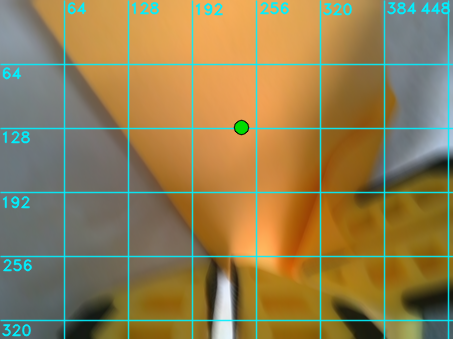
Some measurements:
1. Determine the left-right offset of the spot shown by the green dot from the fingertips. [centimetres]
Right 0.5 centimetres
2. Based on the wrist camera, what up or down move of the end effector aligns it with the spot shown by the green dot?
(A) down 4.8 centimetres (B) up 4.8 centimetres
B
